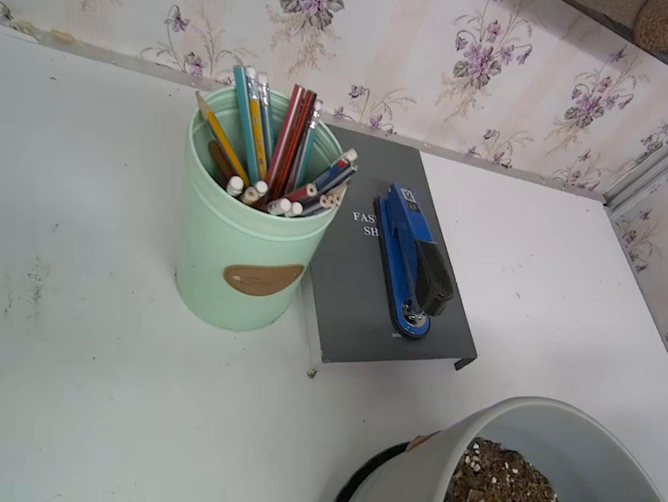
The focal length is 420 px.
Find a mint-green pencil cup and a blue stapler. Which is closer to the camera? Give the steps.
Mint-green pencil cup: pixel (244, 250), depth: about 27.8 cm
Blue stapler: pixel (412, 258), depth: about 40.2 cm
Compare the depths: 27.8 < 40.2
Closer: mint-green pencil cup
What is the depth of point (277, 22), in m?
0.47
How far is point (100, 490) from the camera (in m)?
0.28
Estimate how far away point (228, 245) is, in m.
0.28
